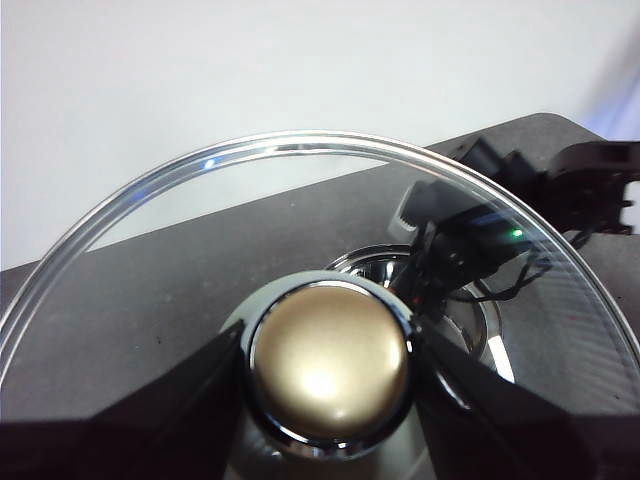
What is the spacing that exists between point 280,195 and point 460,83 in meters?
0.466

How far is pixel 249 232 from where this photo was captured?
2.842 feet

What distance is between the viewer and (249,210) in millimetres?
916

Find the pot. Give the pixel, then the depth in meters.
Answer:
(495, 329), 0.535 meters

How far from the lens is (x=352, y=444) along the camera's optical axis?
0.324 feet

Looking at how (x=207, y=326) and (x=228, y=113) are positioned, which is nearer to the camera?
(x=207, y=326)

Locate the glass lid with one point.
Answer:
(150, 260)

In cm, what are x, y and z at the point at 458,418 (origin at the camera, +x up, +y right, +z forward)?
(-3.5, 2.5, 8.9)

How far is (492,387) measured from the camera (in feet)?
0.290

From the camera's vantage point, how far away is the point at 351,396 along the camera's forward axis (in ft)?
0.333

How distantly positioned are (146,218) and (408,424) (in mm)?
829

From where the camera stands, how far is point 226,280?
0.778 meters

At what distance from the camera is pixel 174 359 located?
66.7 centimetres

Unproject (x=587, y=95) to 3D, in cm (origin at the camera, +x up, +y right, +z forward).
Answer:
(38.6, 69.0, 121.3)

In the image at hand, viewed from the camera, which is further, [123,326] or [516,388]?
[123,326]

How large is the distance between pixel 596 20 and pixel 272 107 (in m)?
0.808

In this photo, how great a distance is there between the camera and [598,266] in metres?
0.773

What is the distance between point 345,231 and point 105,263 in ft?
1.437

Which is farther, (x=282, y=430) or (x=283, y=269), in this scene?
(x=283, y=269)
